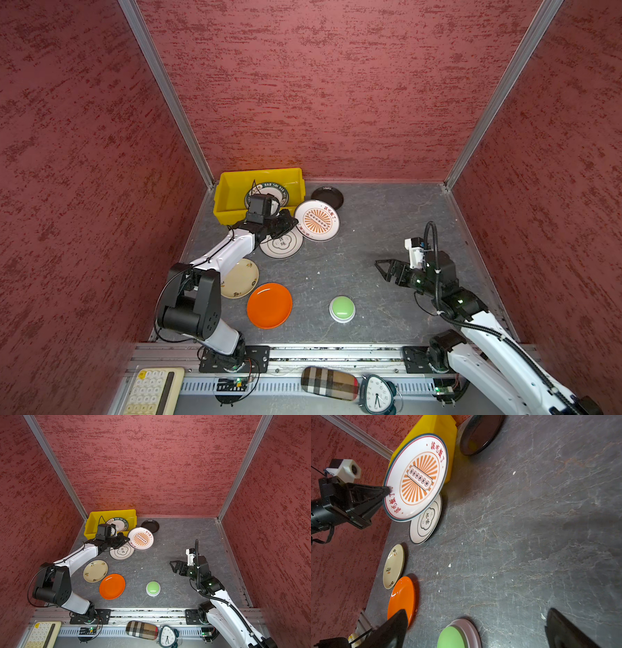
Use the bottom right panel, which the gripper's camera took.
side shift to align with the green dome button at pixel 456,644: Left: 27mm.
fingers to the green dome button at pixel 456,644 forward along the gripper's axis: 71mm.
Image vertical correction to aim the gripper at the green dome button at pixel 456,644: Down.
